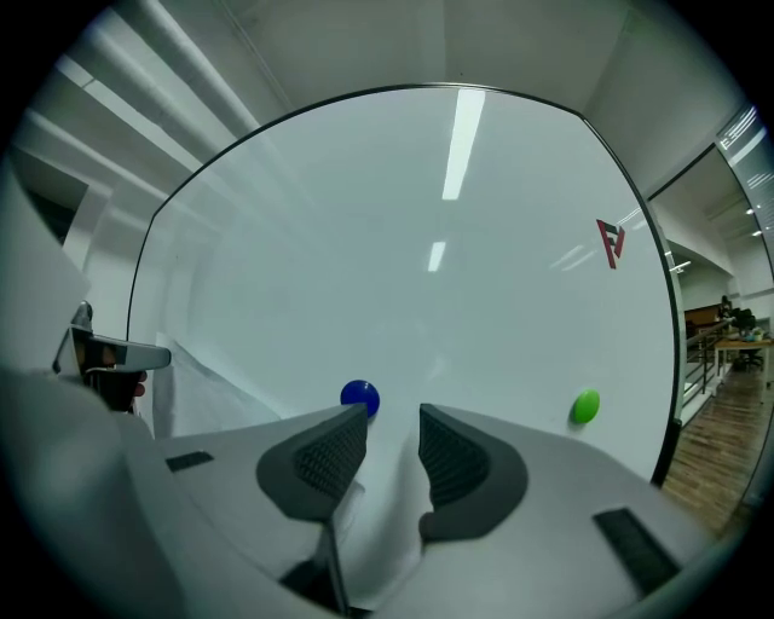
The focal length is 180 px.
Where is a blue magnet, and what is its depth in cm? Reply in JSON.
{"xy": [359, 397], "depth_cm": 12.5}
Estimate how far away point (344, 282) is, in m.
0.145
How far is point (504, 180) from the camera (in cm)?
15.5
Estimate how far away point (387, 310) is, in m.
0.136
